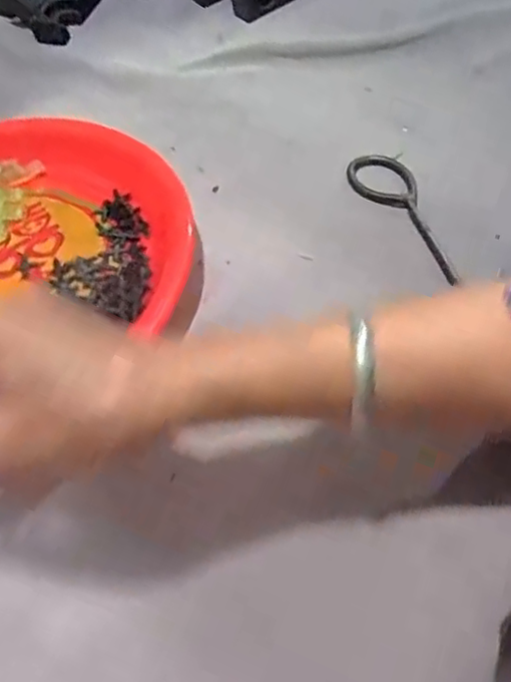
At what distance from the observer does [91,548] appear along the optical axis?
0.35 metres

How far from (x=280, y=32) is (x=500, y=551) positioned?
45.9cm

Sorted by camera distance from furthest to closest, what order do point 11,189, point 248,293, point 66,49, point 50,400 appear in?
1. point 66,49
2. point 11,189
3. point 248,293
4. point 50,400

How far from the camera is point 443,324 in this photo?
0.28 metres

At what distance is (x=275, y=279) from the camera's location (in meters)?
0.42

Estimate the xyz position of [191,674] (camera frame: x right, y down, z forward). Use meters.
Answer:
(-0.027, 0.146, 0.319)

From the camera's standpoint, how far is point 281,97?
1.722ft

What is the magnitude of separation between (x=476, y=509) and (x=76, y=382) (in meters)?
0.21

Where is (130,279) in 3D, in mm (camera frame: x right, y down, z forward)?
(-77, -40, 422)

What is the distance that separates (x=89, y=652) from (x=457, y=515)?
185 mm

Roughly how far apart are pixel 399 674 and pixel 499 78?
1.450 ft

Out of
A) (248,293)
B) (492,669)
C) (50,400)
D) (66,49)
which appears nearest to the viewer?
(50,400)

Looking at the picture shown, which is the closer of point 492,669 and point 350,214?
point 492,669

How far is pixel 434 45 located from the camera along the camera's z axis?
53.2 centimetres

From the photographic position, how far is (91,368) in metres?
0.27

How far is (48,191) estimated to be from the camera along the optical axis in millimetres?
478

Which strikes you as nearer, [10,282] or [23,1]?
[10,282]

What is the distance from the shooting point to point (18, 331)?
0.890ft

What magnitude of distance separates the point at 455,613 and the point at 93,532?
18.0 cm

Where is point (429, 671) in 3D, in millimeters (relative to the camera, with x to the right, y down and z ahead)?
(80, 149, 314)

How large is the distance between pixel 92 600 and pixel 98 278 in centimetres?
18.9

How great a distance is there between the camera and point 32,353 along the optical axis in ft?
0.88

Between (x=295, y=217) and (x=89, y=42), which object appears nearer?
(x=295, y=217)
